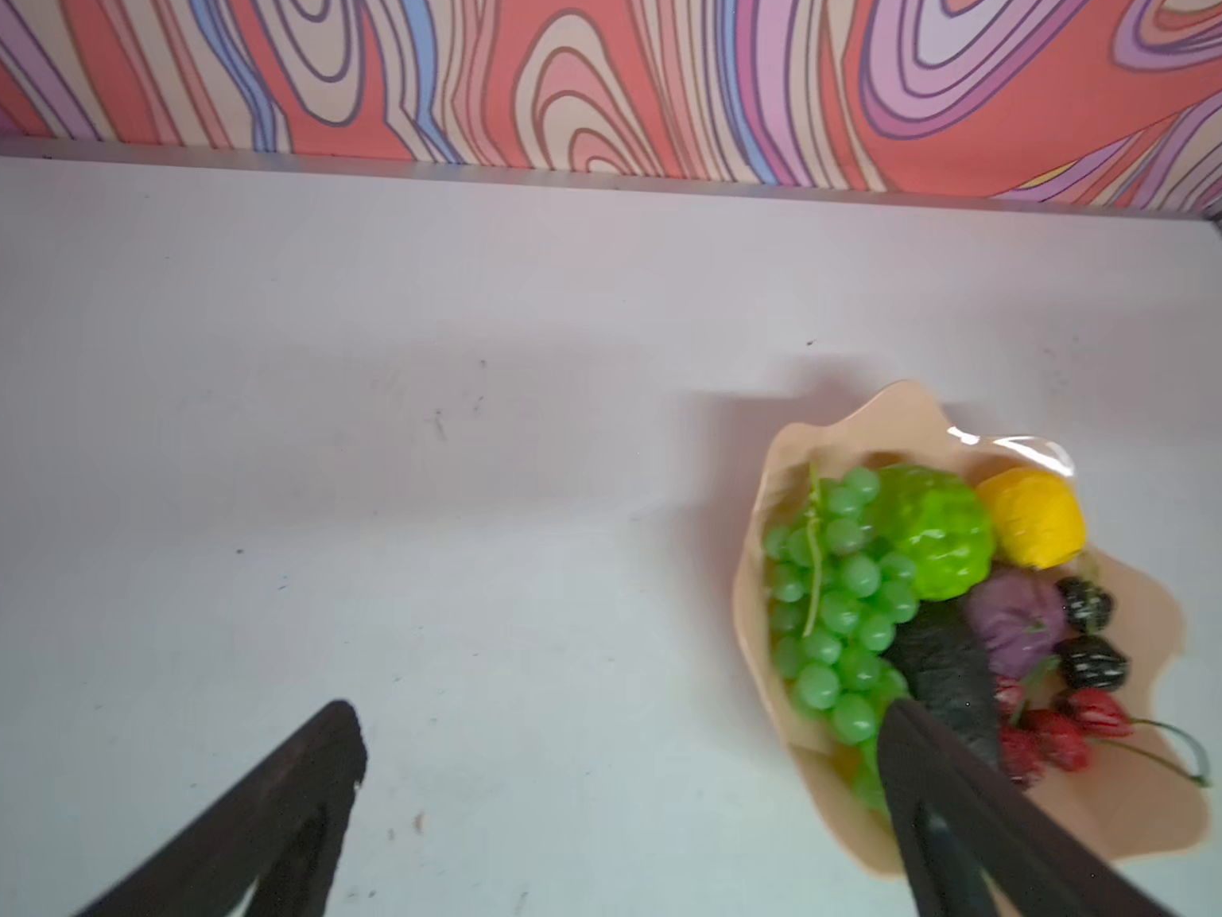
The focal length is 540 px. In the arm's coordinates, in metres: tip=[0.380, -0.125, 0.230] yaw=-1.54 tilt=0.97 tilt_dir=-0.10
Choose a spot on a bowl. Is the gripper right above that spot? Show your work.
Bowl: at (1126, 806)
Spot straight below the gripper: (535, 742)
Gap right in the picture ≈ 0.285 m
Gap up in the picture ≈ -0.030 m
Picture right, in the arm's axes = (cos(yaw), sin(yaw)) = (cos(-1.54), sin(-1.54)) = (0.031, -1.000)
Picture up, in the arm's axes = (-sin(yaw), cos(yaw)) = (1.000, 0.031)
Move = gap right × picture right + gap up × picture up = 0.285 × (0.031, -1.000) + (-0.030) × (1.000, 0.031) = (-0.021, -0.286) m
Goal = tip + move = (0.380, -0.125) + (-0.021, -0.286) = (0.359, -0.411) m
Distance to move = √((-0.021)² + (-0.286)²) = 0.287 m
Lined up (within 0.02 m)? 0.287 ≥ 0.02, so no
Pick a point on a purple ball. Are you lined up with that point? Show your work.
Purple ball: at (1014, 610)
Spot straight below the gripper: (535, 742)
Gap right in the picture ≈ 0.250 m
Gap up in the picture ≈ 0.055 m
Picture right, in the arm's axes = (cos(yaw), sin(yaw)) = (cos(-1.54), sin(-1.54)) = (0.031, -1.000)
Picture up, in the arm's axes = (-sin(yaw), cos(yaw)) = (1.000, 0.031)
Move = gap right × picture right + gap up × picture up = 0.250 × (0.031, -1.000) + 0.055 × (1.000, 0.031) = (0.063, -0.248) m
Goal = tip + move = (0.380, -0.125) + (0.063, -0.248) = (0.443, -0.373) m
Distance to move = √(0.063² + (-0.248)²) = 0.256 m
Lined up (within 0.02 m)? 0.256 ≥ 0.02, so no
